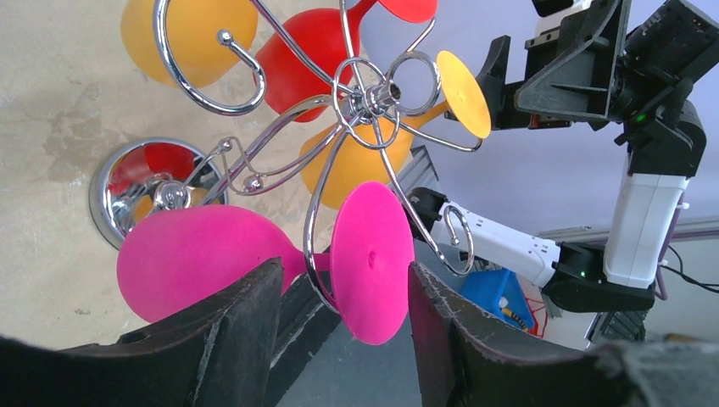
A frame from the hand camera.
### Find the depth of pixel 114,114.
About 0.398 metres

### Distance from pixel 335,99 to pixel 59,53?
About 0.356 metres

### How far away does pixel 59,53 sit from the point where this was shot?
About 0.369 metres

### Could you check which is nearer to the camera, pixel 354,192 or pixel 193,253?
Pixel 354,192

